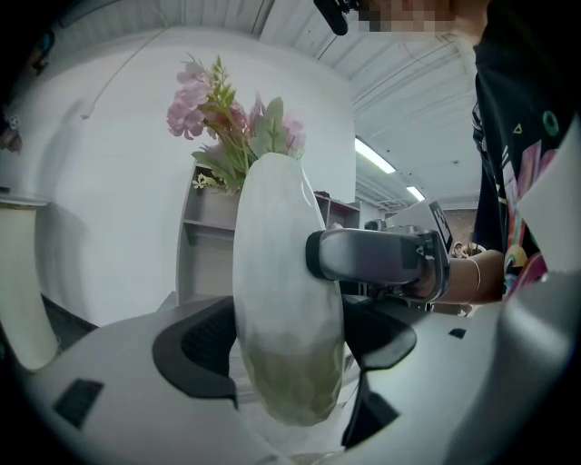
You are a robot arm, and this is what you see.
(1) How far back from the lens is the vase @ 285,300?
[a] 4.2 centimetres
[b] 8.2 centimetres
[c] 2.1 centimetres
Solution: b
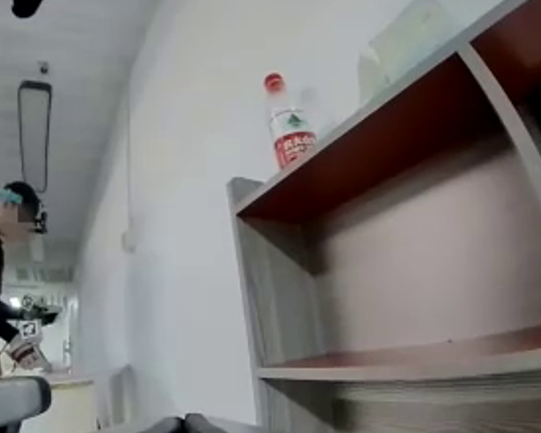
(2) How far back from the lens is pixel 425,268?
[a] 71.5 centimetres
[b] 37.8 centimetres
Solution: b
